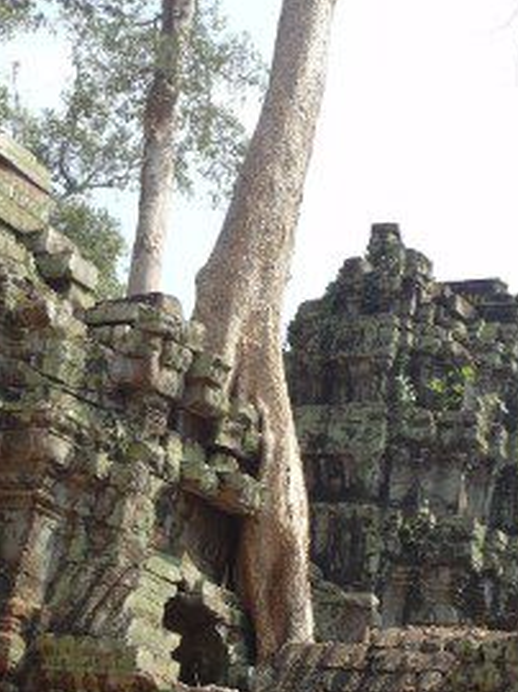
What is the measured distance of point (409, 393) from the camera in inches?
733

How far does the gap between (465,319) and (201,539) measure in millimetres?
8735

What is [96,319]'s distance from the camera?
1243cm

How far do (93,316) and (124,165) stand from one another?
12018mm

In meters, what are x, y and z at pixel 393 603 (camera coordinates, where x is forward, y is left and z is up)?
(17.38, -1.68, -3.21)

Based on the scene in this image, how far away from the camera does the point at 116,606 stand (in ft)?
32.9

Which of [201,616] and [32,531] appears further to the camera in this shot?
[201,616]

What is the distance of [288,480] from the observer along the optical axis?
13.1 metres

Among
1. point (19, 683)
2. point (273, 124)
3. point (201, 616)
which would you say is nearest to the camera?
point (19, 683)

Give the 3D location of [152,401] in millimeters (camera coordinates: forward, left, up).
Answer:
(11914, 906, -470)

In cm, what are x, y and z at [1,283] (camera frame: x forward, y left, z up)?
(1129, 208, 50)

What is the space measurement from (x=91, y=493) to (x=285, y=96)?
688cm

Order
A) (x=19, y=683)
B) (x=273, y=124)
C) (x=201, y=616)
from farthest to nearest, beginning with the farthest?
(x=273, y=124) > (x=201, y=616) > (x=19, y=683)

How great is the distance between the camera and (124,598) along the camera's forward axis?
10.1 m

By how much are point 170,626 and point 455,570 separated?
6.07 m

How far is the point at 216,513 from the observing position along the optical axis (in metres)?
12.5

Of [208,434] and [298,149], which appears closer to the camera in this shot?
[208,434]

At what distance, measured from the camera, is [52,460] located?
33.7 ft

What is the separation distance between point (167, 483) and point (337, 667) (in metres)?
2.87

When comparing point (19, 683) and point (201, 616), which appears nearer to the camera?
point (19, 683)

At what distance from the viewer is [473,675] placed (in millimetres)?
7706

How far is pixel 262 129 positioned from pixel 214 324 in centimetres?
253

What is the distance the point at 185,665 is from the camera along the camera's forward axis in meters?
12.4
